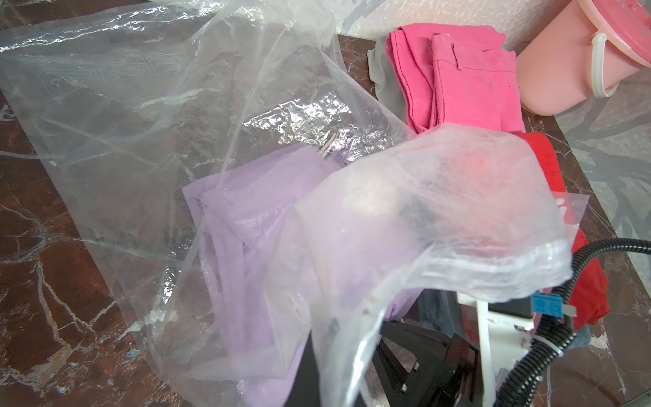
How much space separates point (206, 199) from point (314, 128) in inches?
7.48

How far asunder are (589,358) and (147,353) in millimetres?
652

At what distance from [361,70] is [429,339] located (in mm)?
451

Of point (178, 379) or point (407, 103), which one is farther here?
point (407, 103)

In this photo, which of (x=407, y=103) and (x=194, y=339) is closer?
(x=194, y=339)

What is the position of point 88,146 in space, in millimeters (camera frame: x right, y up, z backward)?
(-294, 65, -283)

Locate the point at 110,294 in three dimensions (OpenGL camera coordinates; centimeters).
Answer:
(-22.8, -9.2, -24.2)

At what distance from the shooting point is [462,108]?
0.36 metres

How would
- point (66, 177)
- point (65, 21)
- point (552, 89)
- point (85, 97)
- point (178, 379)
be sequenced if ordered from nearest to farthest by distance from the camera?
1. point (178, 379)
2. point (66, 177)
3. point (85, 97)
4. point (65, 21)
5. point (552, 89)

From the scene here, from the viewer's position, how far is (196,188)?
300 millimetres

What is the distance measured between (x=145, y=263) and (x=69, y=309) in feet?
0.24

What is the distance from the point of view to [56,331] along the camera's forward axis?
0.730ft

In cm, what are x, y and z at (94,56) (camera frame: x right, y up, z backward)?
(-32.7, 19.3, -32.2)

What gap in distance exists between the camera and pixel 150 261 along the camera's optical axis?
0.856ft

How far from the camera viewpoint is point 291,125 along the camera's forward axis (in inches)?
14.15

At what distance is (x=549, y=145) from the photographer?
364mm

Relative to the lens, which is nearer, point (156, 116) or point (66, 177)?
point (66, 177)

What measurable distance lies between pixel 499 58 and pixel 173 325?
627 mm

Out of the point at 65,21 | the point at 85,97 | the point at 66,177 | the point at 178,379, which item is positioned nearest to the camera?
the point at 178,379

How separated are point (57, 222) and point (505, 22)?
90.8 cm

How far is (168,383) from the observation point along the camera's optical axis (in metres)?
0.23

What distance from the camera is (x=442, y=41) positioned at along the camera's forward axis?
1.214 ft

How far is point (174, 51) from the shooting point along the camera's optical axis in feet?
1.18
